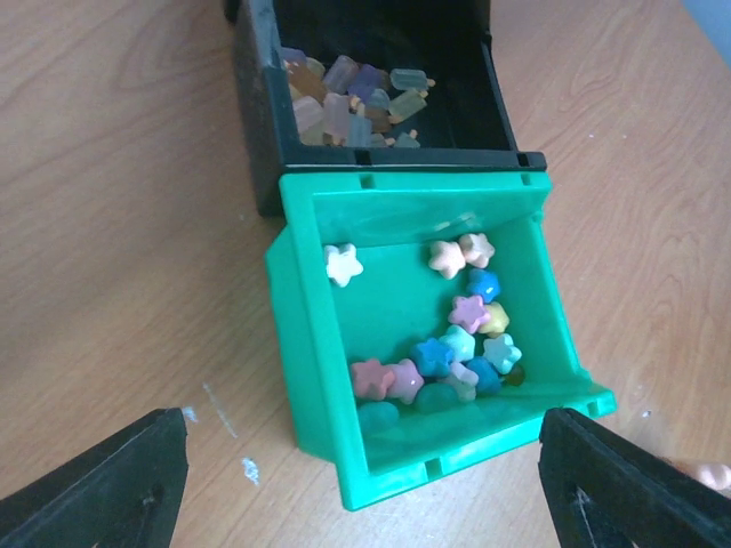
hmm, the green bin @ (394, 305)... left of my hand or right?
Right
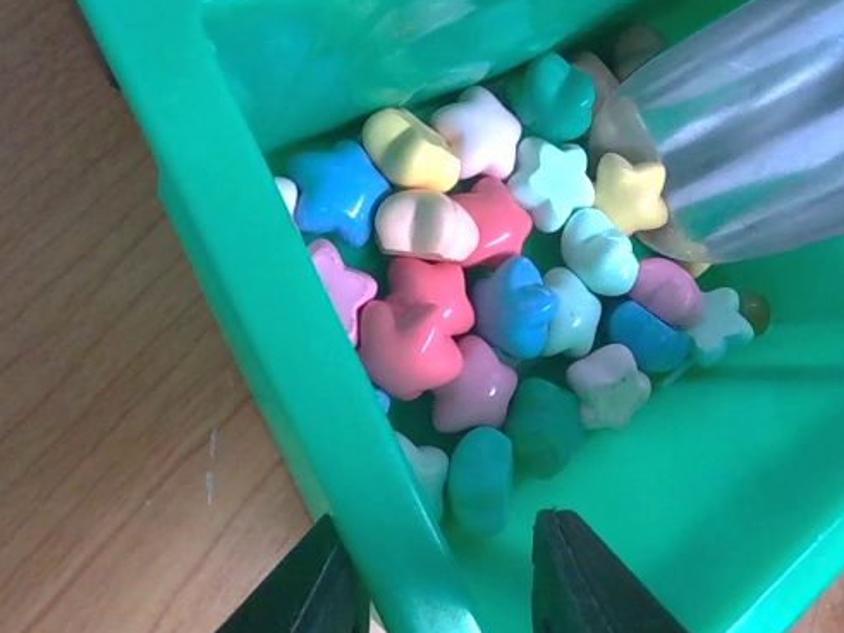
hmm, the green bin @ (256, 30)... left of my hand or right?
Left
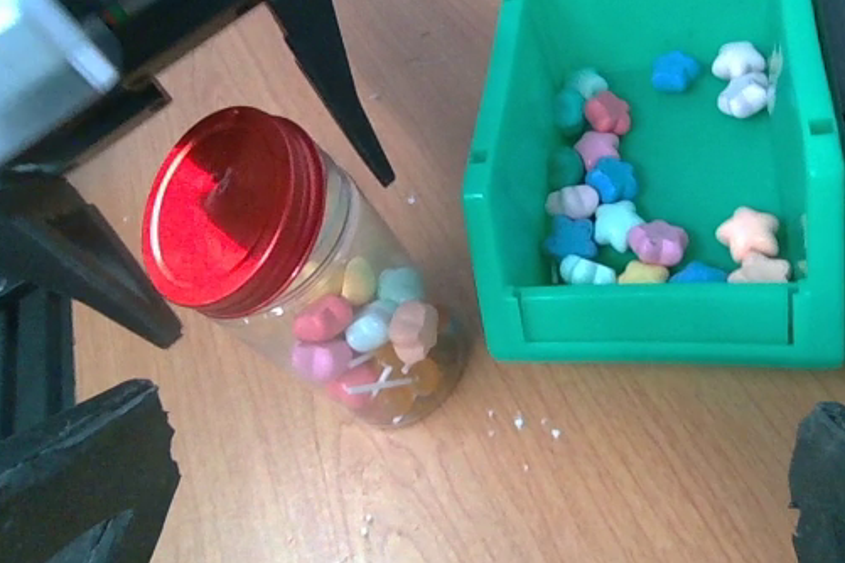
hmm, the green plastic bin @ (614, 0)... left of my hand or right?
Right
